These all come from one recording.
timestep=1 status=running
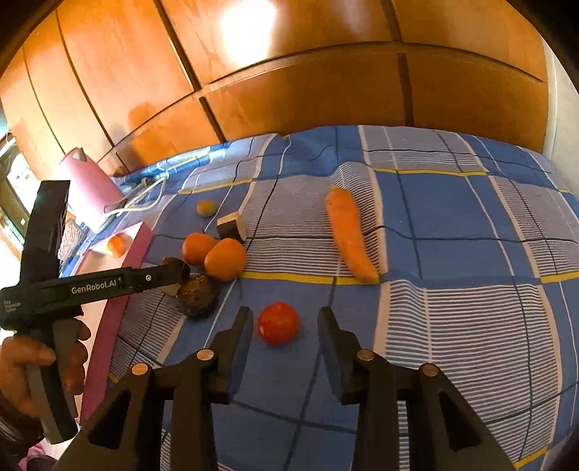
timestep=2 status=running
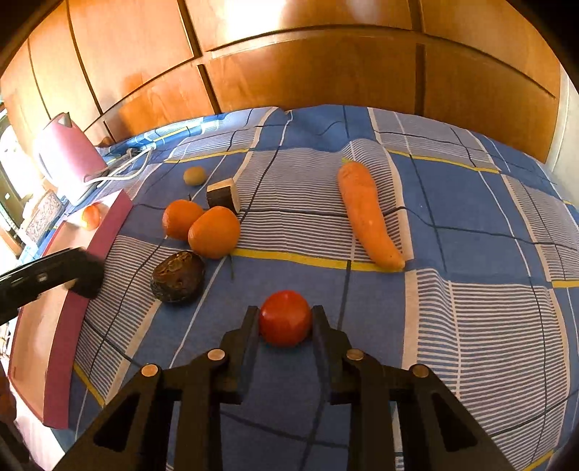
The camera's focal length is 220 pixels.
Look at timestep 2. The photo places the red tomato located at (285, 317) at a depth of 10.8 centimeters.
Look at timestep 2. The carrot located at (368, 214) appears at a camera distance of 14.6 centimeters.
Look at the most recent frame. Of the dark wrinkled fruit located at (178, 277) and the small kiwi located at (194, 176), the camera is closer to the dark wrinkled fruit.
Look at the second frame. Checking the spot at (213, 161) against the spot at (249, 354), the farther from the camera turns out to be the spot at (213, 161).
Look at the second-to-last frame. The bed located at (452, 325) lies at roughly 11.7 centimeters from the camera.
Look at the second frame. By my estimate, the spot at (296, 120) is 29.0 centimeters from the camera.
